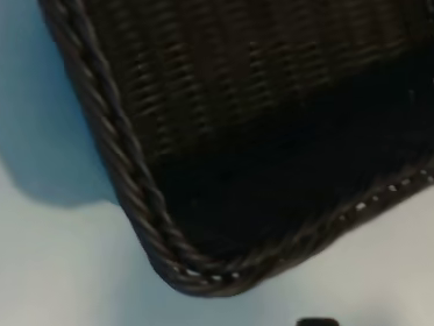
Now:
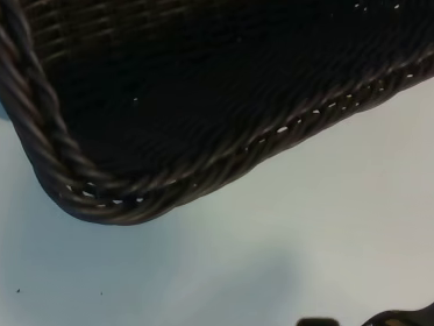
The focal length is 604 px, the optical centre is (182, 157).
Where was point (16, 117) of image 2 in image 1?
[132, 215]
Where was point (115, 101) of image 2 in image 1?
[214, 186]
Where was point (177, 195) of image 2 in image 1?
[267, 269]
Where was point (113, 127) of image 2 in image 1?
[213, 210]
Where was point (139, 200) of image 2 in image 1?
[234, 275]
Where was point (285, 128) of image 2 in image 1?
[363, 205]
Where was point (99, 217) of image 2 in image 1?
[201, 292]
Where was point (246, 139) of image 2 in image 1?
[326, 219]
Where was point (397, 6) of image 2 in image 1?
out of view
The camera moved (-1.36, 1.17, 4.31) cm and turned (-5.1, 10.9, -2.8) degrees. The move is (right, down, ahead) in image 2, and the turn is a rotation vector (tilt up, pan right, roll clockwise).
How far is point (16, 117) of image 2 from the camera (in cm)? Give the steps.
Match in image 1: (132, 215)
Lens distortion: small
With the camera's turn undone = (132, 215) rotated by (5.1, -10.9, 2.8) degrees = (12, 157)
Disparity in y = 157 - 117 = 40 px
Pixels from centre = 157 - 157 = 0 px
Depth = (focal length * move down - pixels from centre * move ahead) / disparity = (604 * 1.17 - 0 * 4.31) / 40 = (706.68 - 0) / 40 = 706.68 / 40 = 17.7 cm
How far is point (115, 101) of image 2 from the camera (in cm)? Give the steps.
Match in image 1: (214, 186)
Lens distortion: small
With the camera's turn undone = (214, 186) rotated by (5.1, -10.9, 2.8) degrees = (98, 131)
Disparity in y = 131 - 101 = 30 px
Pixels from centre = 131 - 157 = -26 px
Depth = (focal length * move down - pixels from centre * move ahead) / disparity = (604 * 1.17 - (-26) * 4.31) / 30 = (706.68 - (-112.06)) / 30 = 818.74 / 30 = 27.3 cm
